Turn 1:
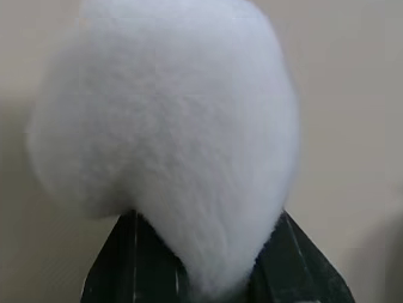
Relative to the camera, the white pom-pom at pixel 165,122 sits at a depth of 66 millimetres.
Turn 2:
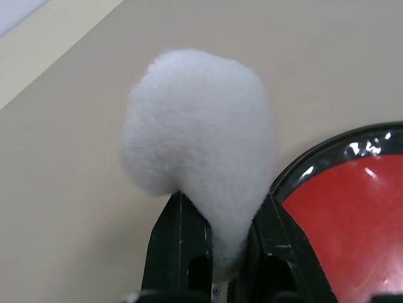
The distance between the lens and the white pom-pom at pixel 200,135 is 66 millimetres.
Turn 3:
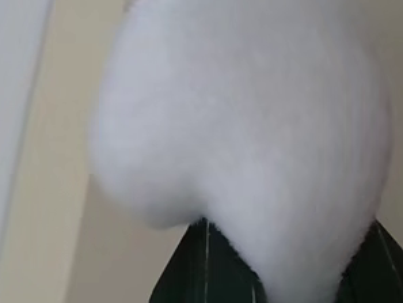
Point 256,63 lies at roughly 67 millimetres from the camera.
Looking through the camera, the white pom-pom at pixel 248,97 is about 65 millimetres away.
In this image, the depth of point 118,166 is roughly 75 millimetres.
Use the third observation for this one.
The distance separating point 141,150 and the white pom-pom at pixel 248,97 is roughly 17 millimetres.
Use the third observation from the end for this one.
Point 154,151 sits 66 millimetres from the camera.
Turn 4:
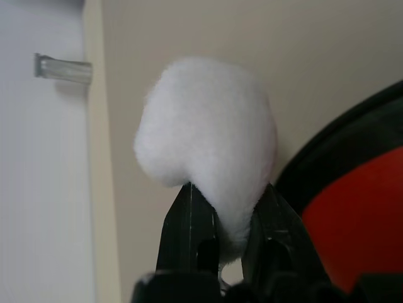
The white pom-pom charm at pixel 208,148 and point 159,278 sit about 32 millimetres from each other.
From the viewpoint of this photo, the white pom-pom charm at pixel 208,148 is 65 millimetres away.
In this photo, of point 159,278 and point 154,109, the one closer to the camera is point 159,278.
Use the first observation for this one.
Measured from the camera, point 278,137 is 68 millimetres away.
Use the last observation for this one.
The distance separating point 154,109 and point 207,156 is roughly 23 millimetres.
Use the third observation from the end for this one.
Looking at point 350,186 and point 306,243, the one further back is point 350,186.
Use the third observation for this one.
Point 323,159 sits 63 millimetres from the camera.
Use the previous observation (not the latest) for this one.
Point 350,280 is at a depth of 62 millimetres.
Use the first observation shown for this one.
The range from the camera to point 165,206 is 66 millimetres.
